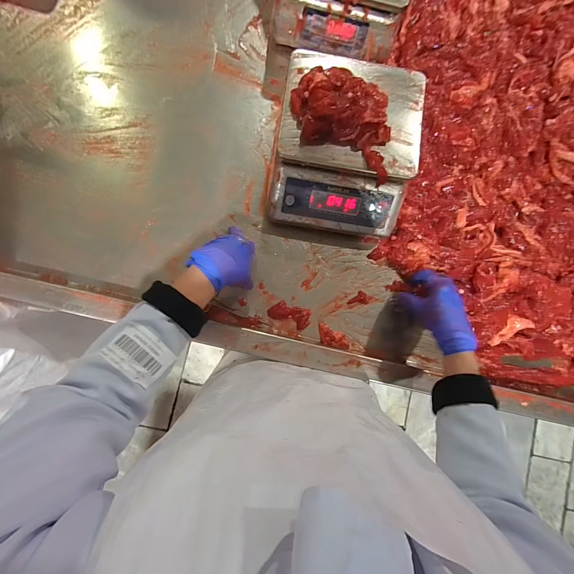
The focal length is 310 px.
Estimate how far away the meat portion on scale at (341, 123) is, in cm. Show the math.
Edge pixels: (313, 68), (383, 183)
Physical size ≈ 20.1 cm
Size in pixels = √((383 - 313)² + (183 - 68)²) = 135 px
Depth = focal length · physical size / size in pixels = 310 · 20.1 / 135 = 46.2 cm
